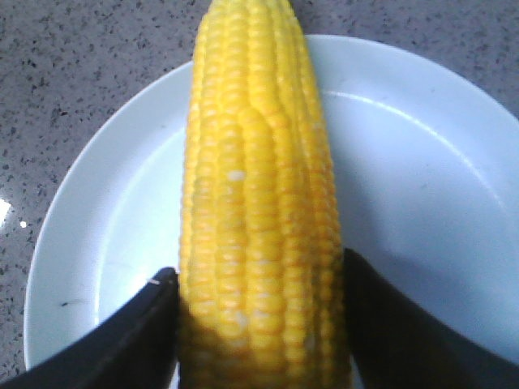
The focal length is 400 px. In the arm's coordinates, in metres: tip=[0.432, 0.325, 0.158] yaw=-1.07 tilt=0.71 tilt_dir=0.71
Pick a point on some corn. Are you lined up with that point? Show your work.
Corn: at (262, 327)
Going straight down, the gripper lands at: (267, 294)
Error right in the image ~ 0.002 m
Error up in the image ~ -0.009 m
Image right, in the arm's axes = (cos(yaw), sin(yaw)) = (cos(-1.07), sin(-1.07)) = (0.480, -0.877)
Image up, in the arm's axes = (-sin(yaw), cos(yaw)) = (0.877, 0.480)
Move = error right * image right + error up * image up = 0.002 * (0.480, -0.877) + (-0.009) * (0.877, 0.480) = (-0.007, -0.006) m
New position = tip + move = (0.432, 0.325) + (-0.007, -0.006) = (0.425, 0.319) m
Length of the move = sqrt((-0.007)**2 + (-0.006)**2) = 0.009 m
Lined up (within 0.02 m)? 0.009 < 0.02, so yes
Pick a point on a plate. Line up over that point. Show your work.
Plate: at (424, 146)
Going straight down, the gripper lands at: (267, 294)
Error right in the image ~ 0.055 m
Error up in the image ~ 0.052 m
Image right, in the arm's axes = (cos(yaw), sin(yaw)) = (cos(-1.07), sin(-1.07)) = (0.480, -0.877)
Image up, in the arm's axes = (-sin(yaw), cos(yaw)) = (0.877, 0.480)
Move = error right * image right + error up * image up = 0.055 * (0.480, -0.877) + 0.052 * (0.877, 0.480) = (0.072, -0.023) m
New position = tip + move = (0.432, 0.325) + (0.072, -0.023) = (0.504, 0.302) m
Length of the move = sqrt(0.072**2 + (-0.023)**2) = 0.076 m
Lined up before the move (within 0.02 m)? 0.076 >= 0.02, so no
